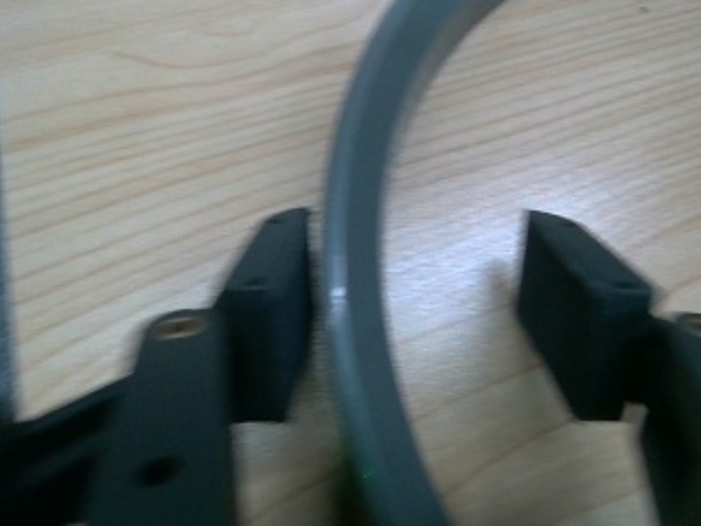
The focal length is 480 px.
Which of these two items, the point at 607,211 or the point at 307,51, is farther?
the point at 307,51

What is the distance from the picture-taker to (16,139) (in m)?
0.128

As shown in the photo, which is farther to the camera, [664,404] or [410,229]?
[410,229]

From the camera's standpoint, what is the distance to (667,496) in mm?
64

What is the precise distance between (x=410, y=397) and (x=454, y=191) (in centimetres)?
5.1

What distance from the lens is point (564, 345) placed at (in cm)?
7.9

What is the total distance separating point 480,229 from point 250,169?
0.059 metres

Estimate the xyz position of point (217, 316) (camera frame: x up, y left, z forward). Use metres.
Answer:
(-0.008, 0.020, 0.074)

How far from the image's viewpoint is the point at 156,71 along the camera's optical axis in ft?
0.438

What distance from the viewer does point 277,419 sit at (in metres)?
0.079

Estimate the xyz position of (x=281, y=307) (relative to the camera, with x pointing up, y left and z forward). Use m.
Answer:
(-0.007, 0.011, 0.076)

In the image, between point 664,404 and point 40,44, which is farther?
point 40,44

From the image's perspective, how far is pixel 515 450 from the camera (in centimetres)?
9.7

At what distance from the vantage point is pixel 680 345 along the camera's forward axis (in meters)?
0.063

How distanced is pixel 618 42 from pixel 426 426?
120mm

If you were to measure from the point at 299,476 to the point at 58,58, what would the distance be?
12.7cm

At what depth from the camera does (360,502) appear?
9.5 centimetres

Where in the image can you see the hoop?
(353, 286)
